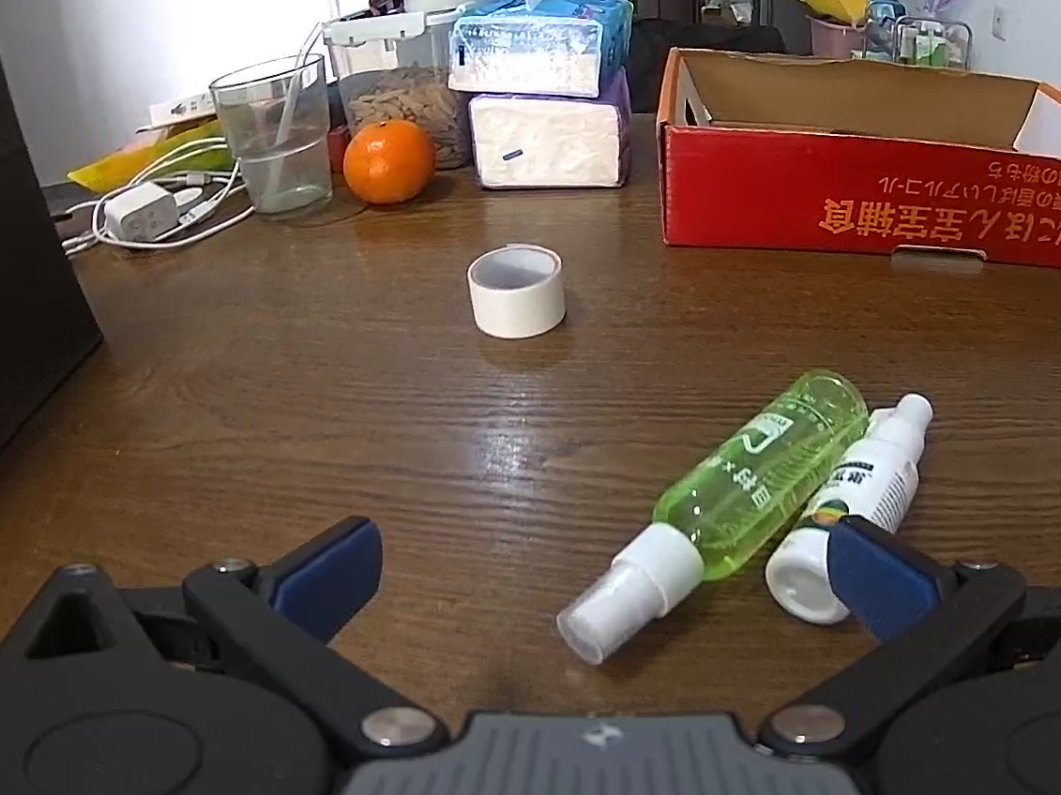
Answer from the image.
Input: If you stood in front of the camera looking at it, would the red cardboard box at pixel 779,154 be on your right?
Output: no
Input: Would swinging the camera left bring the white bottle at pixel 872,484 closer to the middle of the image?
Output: no
